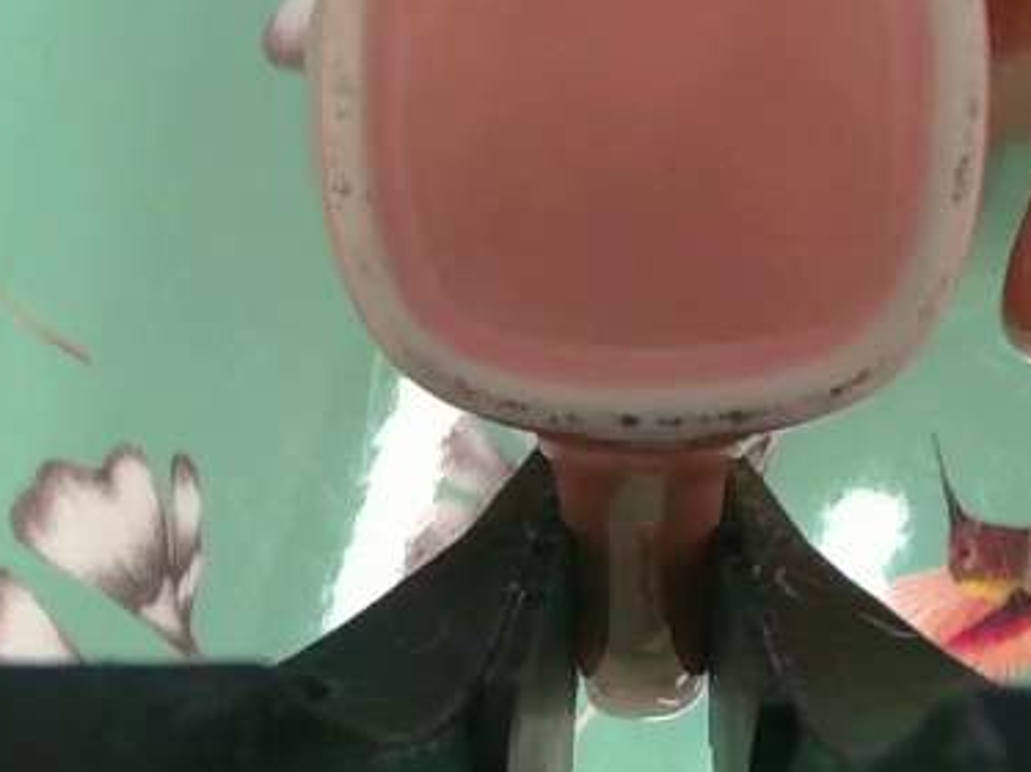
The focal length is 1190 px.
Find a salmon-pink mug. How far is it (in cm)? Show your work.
Pixel: (649, 51)
Edge pixels: (332, 237), (968, 237)
Span in the image = 968 - 332 = 636 px
Actual span: about 4.9 cm
Distance from the camera = focal length * actual span / span in the image = 1190 * 4.9 / 636 = 9.2 cm
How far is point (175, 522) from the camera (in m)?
0.20
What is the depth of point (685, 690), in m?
0.13
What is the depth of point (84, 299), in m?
0.19
